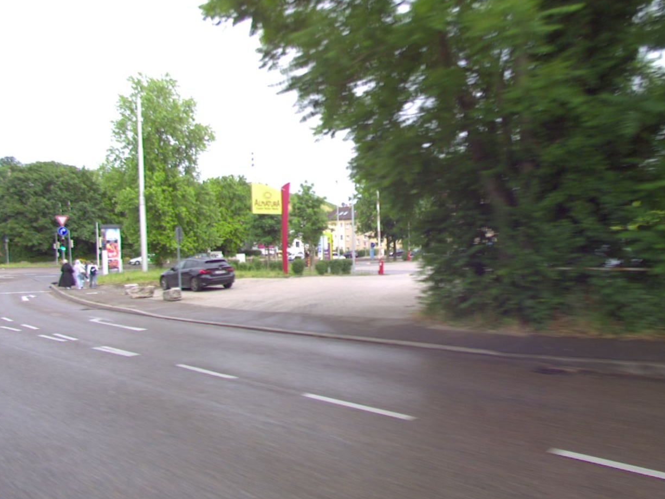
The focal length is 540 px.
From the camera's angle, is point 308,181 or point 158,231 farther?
point 158,231

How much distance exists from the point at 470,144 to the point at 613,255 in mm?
3409

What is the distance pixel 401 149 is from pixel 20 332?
32.2 feet

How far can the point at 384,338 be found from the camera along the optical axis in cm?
953

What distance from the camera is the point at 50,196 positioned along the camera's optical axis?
7703 centimetres

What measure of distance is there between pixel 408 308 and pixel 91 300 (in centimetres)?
1367

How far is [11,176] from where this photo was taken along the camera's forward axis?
76469 millimetres

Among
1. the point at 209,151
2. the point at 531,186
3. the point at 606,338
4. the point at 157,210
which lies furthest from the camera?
the point at 209,151

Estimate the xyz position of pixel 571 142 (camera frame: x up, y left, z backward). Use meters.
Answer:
(1.83, -4.19, -9.26)

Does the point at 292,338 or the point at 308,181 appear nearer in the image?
the point at 292,338

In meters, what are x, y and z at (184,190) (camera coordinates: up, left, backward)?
(4.98, 12.85, -48.38)

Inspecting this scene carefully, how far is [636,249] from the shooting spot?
949 cm

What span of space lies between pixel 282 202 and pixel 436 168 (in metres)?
21.7

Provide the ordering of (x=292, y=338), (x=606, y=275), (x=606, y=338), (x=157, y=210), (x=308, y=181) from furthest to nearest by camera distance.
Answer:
(x=157, y=210), (x=308, y=181), (x=292, y=338), (x=606, y=275), (x=606, y=338)

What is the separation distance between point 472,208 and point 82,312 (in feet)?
41.9

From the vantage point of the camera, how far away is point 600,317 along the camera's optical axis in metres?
8.48

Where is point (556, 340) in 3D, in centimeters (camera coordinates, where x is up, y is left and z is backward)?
(-136, -347, -809)

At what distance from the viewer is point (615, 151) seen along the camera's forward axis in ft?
29.6

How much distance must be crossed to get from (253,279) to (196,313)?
1272 cm

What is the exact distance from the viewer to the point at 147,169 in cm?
4560

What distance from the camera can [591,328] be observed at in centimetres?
840

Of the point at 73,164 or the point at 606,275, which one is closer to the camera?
the point at 606,275

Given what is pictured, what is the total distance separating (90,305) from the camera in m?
20.5
